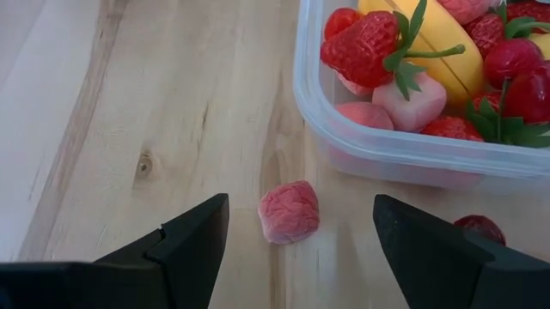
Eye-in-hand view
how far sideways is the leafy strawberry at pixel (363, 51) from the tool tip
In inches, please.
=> Right: 1.0 inches
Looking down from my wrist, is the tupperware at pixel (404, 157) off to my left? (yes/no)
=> No
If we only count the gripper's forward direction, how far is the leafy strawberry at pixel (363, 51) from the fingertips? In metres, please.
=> About 0.025 metres
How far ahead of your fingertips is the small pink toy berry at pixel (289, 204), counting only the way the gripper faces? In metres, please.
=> About 0.008 metres
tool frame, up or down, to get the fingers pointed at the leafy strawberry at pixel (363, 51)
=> Up
